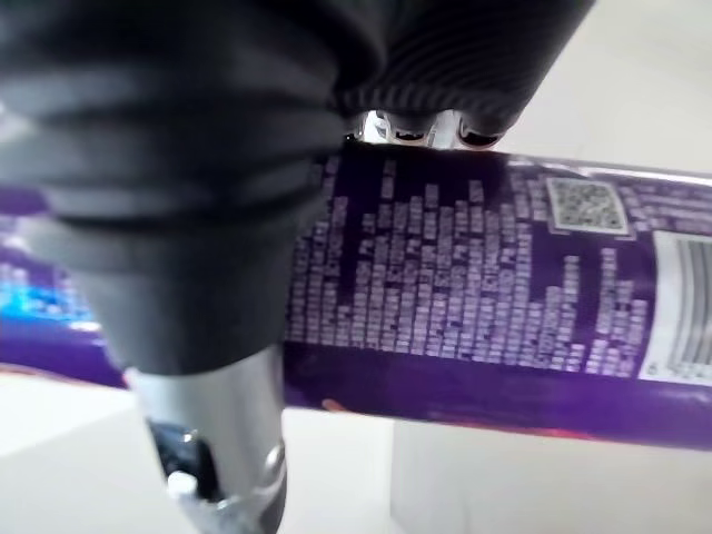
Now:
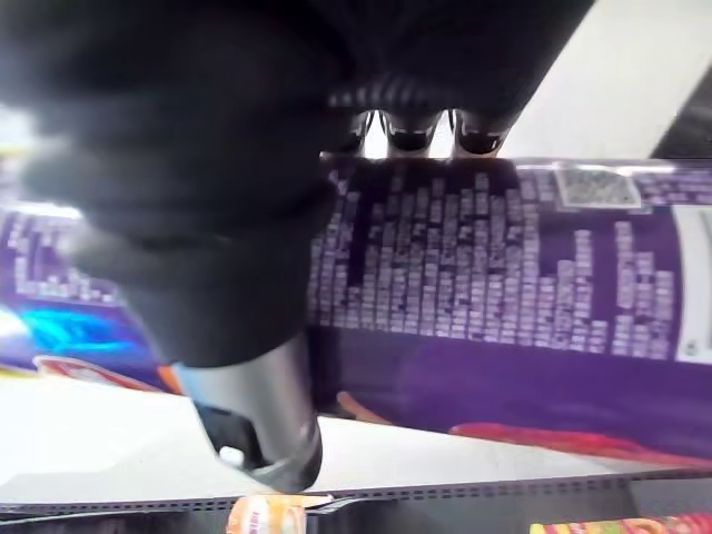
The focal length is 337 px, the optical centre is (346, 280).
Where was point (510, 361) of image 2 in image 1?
moved
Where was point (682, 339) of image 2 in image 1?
moved
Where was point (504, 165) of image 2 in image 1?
on the gripper
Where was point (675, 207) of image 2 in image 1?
moved
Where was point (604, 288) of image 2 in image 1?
moved
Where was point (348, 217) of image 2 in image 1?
moved
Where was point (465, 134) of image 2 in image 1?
on the gripper
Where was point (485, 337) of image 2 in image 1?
moved
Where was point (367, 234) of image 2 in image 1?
moved
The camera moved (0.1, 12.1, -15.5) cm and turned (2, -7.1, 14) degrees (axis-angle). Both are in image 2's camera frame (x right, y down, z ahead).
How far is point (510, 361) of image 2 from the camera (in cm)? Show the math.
Same point in image 1: it moved, so can't triangulate
Estimated depth: about 7.4 cm
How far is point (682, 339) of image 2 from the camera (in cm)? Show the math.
Same point in image 1: it moved, so can't triangulate
Estimated depth: about 6.7 cm
